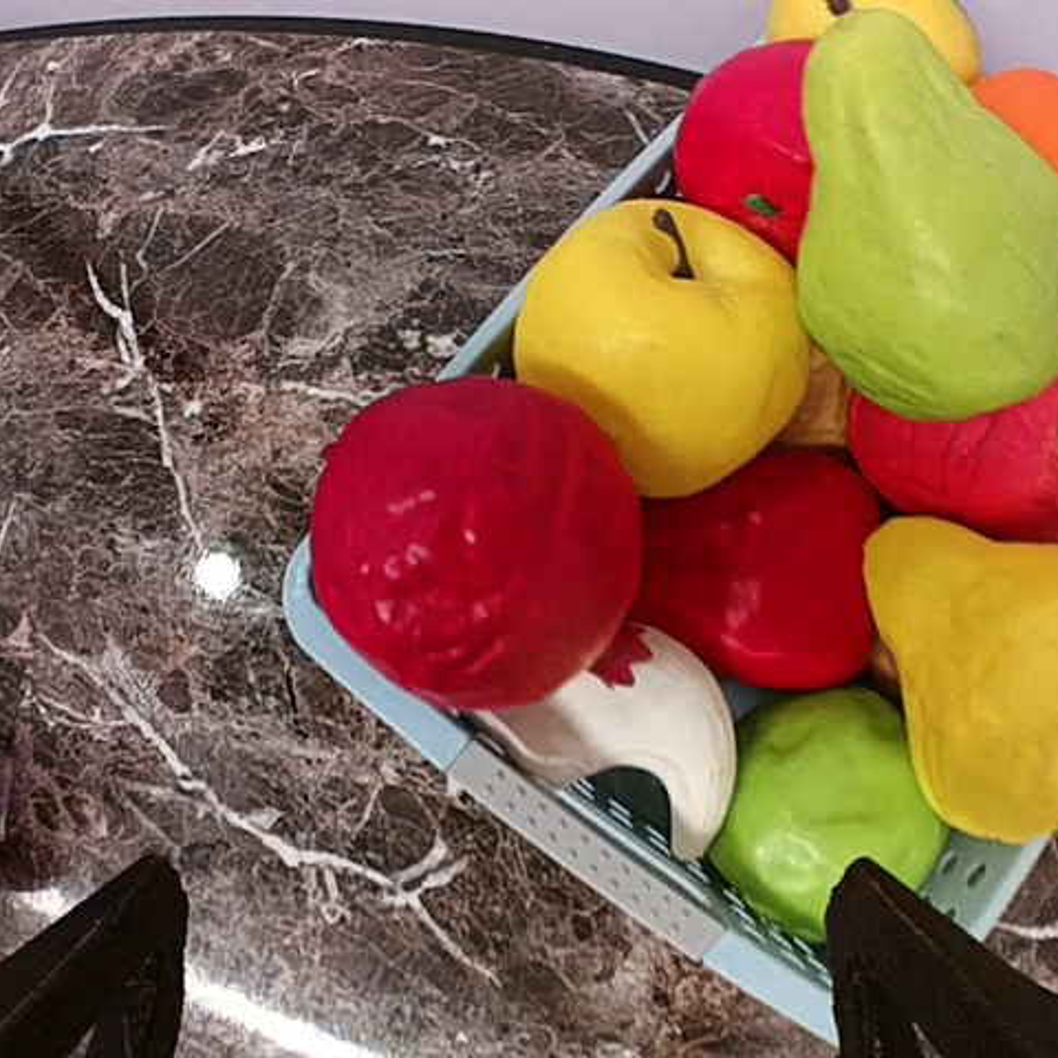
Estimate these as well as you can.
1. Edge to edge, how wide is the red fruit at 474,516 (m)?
0.068
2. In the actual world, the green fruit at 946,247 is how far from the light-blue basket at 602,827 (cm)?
15.3
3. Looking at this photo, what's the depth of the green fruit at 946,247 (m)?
0.118
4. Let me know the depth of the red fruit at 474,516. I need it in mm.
136
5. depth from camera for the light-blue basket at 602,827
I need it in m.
0.179
